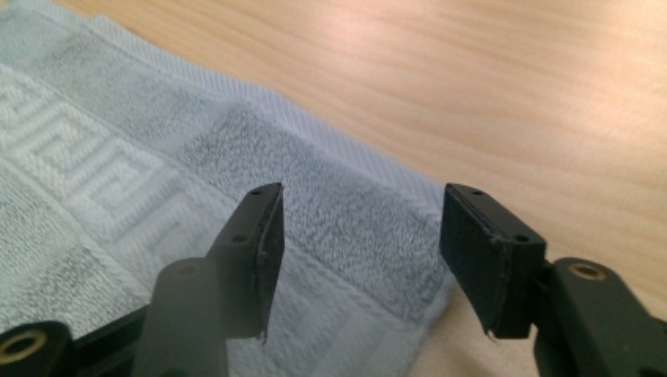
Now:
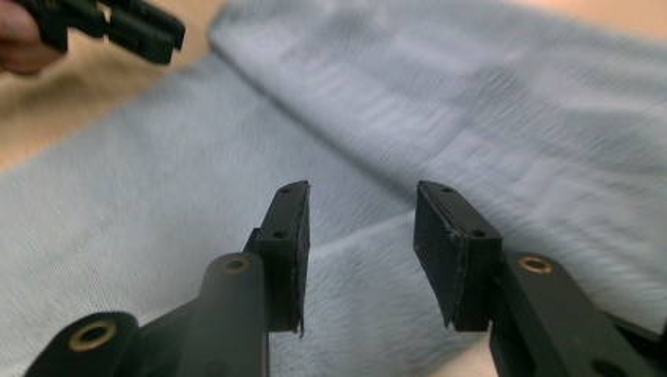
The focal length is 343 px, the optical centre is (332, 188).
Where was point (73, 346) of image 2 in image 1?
on the gripper
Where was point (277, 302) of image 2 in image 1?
on the gripper
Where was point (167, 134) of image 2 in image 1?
out of view
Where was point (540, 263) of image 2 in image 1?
on the gripper
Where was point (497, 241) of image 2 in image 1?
on the gripper
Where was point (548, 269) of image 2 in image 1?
on the gripper
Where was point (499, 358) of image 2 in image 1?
on the gripper
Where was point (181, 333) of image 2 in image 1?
on the gripper
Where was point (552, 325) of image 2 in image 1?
on the gripper
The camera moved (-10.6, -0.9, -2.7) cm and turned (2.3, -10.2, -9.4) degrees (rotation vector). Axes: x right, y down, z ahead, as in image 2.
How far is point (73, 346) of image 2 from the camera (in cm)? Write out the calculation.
Match in image 1: it moves with the camera, so can't triangulate
Depth by eye: about 5.2 cm
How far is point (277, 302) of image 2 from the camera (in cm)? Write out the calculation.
Match in image 1: it moves with the camera, so can't triangulate
Depth by eye: about 7.5 cm
